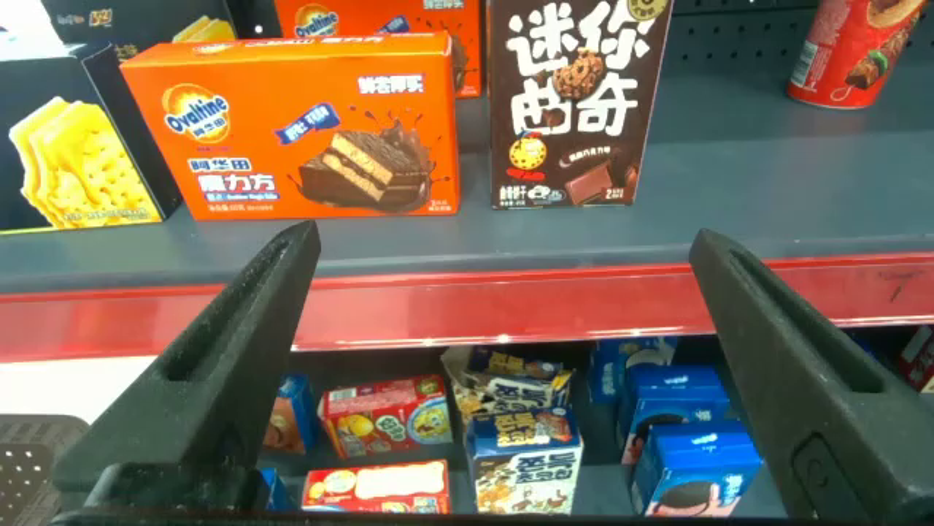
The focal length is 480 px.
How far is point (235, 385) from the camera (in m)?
0.083
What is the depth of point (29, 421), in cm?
25.8
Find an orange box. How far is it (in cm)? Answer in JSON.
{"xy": [299, 124], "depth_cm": 25.4}
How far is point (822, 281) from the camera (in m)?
0.259
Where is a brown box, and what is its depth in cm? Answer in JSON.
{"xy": [575, 100], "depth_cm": 25.9}
